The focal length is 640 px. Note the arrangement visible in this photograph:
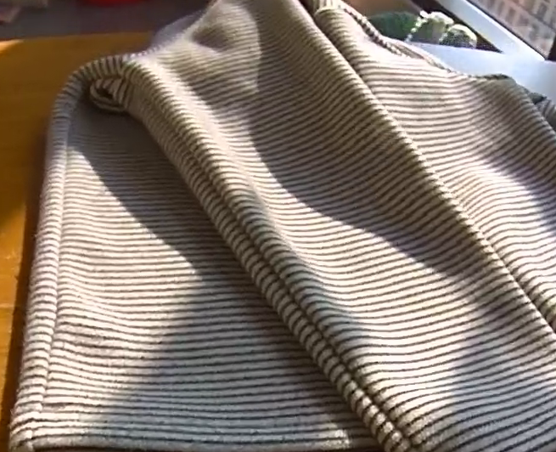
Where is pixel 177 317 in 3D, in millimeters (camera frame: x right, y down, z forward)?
(-39, 35, 242)

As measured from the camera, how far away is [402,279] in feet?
0.849

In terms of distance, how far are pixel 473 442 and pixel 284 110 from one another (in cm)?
20.2

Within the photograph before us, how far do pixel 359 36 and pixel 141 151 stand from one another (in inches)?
5.45

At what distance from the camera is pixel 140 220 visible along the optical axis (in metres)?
0.284

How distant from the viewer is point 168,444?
0.185 metres

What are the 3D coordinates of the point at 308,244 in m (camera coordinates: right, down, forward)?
(0.013, 0.008, 0.269)

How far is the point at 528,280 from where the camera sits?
25.4 centimetres

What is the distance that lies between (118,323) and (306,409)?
0.078m

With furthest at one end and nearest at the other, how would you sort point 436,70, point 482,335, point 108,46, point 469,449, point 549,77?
point 549,77 → point 108,46 → point 436,70 → point 482,335 → point 469,449

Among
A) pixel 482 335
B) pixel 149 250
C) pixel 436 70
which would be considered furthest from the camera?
pixel 436 70

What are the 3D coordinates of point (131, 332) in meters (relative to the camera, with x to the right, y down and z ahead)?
(-0.055, 0.039, 0.231)

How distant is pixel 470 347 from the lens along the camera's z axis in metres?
0.232

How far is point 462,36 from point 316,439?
1.360 metres

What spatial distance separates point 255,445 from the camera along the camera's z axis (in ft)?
0.630

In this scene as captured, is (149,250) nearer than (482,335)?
No

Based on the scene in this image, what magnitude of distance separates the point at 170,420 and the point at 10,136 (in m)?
0.225

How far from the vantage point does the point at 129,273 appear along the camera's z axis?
0.847ft

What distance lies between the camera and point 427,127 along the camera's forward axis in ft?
1.105

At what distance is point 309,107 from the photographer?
32.5 cm

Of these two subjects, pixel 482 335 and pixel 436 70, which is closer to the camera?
pixel 482 335

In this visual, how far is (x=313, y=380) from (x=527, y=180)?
0.593 ft

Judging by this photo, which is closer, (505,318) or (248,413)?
(248,413)
